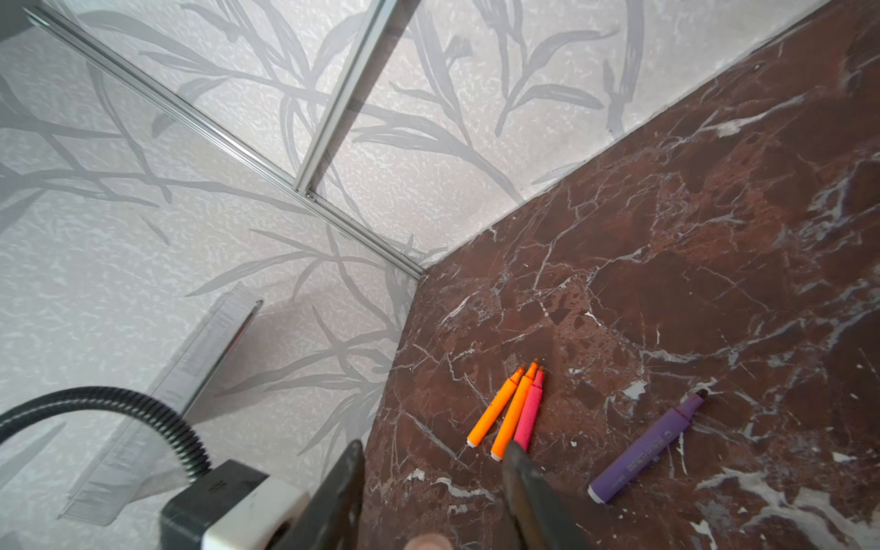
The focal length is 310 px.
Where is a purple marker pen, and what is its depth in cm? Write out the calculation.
Pixel: (673, 422)
Edges: (592, 498), (707, 391)
Apparent size = sqrt((707 - 592)^2 + (498 - 391)^2) = 157 px
Real size ≈ 12.4 cm
Distance from the camera = focal length * real size / apparent size = 310 * 12.4 / 157 = 24.5 cm
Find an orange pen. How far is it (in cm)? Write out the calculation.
Pixel: (508, 388)
Edges: (469, 446), (523, 368)
Apparent size = sqrt((523 - 469)^2 + (446 - 368)^2) = 95 px
Real size ≈ 11.9 cm
Distance from the camera = focal length * real size / apparent size = 310 * 11.9 / 95 = 38.8 cm
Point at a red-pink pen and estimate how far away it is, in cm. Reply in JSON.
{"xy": [533, 399], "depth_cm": 36.3}
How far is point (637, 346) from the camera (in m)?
0.31
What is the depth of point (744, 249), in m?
0.28
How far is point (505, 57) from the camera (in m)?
0.48
